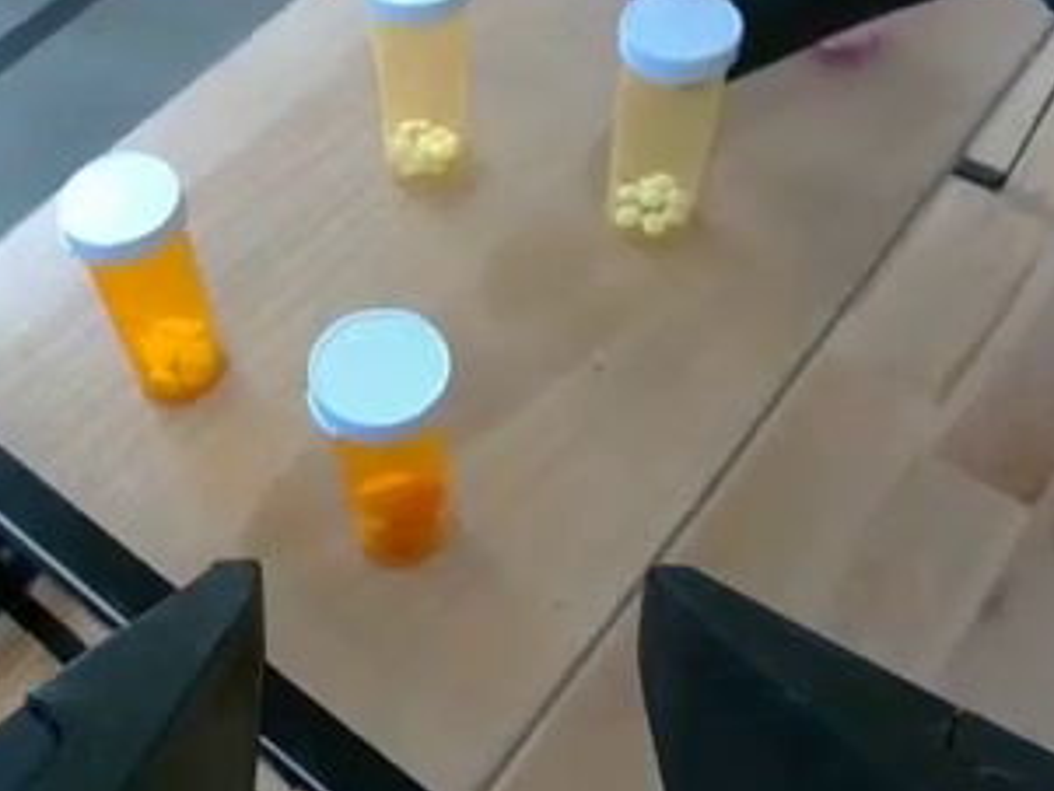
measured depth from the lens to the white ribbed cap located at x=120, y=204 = 23.3cm
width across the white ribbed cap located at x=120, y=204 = 2.6cm
